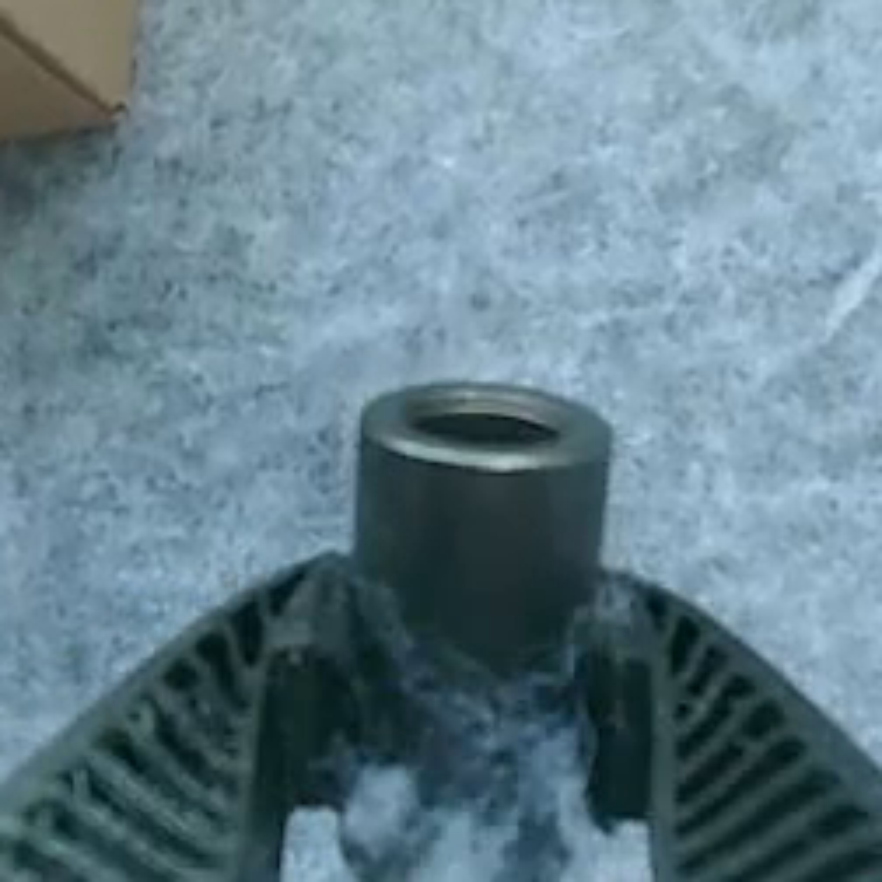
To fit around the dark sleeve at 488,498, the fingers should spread 0.7in.
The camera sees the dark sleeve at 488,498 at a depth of 4.2in.
